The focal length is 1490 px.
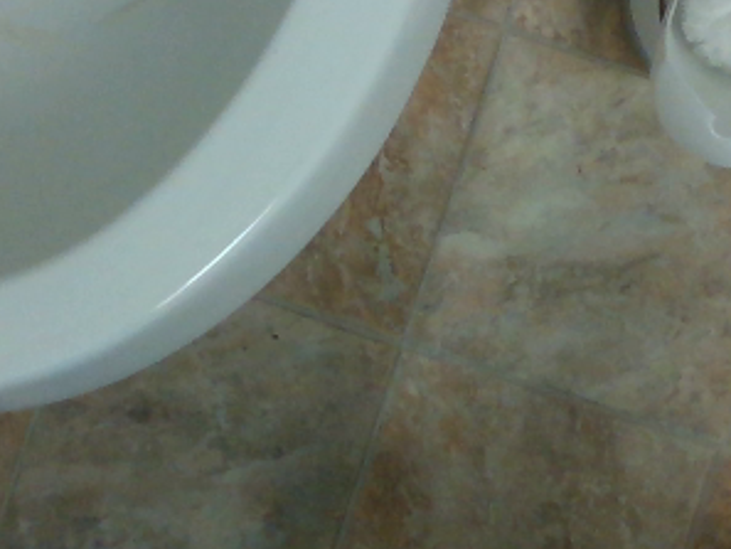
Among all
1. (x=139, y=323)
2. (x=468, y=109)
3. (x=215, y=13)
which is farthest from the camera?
(x=468, y=109)

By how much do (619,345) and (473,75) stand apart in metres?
0.183

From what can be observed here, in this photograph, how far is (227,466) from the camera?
0.900 meters

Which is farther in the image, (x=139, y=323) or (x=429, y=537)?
(x=429, y=537)

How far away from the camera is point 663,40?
0.744 metres

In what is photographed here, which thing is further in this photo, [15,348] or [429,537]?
[429,537]

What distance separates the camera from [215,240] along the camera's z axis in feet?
1.698

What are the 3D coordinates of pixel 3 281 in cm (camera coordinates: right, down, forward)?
(-12.9, 0.3, 52.7)

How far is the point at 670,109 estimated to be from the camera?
74.5 cm

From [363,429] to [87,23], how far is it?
0.324m

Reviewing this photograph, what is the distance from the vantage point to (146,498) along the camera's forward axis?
900 millimetres

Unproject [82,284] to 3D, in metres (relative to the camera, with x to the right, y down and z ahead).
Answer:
(-0.100, 0.004, 0.523)

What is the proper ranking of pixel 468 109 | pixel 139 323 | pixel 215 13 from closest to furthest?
pixel 139 323
pixel 215 13
pixel 468 109

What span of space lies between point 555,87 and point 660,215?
0.099m

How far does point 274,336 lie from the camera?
89.7cm

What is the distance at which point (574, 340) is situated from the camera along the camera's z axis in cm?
89.8

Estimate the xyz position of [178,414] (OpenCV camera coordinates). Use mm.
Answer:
(-113, 85, 899)

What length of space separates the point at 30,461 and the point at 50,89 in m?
0.310

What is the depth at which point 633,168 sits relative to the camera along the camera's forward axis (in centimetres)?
89.5

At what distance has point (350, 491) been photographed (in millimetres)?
900

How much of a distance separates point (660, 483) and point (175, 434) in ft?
0.950

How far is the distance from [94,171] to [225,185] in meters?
0.117

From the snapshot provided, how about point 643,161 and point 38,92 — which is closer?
point 38,92
